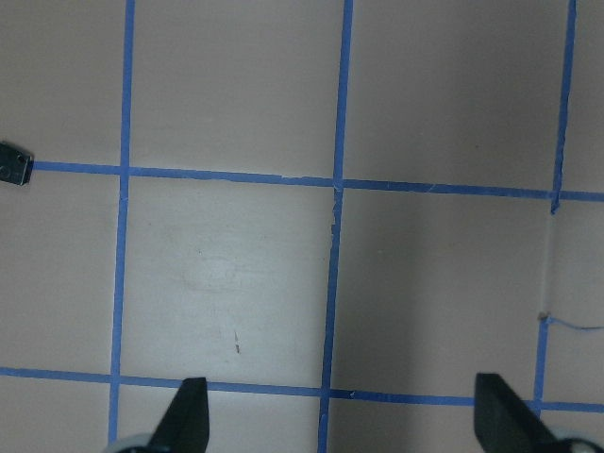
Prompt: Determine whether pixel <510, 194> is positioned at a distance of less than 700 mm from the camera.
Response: Yes.

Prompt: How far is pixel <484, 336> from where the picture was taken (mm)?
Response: 495

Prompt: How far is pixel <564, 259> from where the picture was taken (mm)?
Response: 490

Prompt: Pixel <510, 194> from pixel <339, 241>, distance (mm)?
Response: 197

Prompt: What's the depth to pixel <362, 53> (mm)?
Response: 482

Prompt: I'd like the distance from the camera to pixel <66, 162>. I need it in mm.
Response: 493

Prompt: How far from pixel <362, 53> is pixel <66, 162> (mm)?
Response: 353

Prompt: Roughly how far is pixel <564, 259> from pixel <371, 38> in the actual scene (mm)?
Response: 327

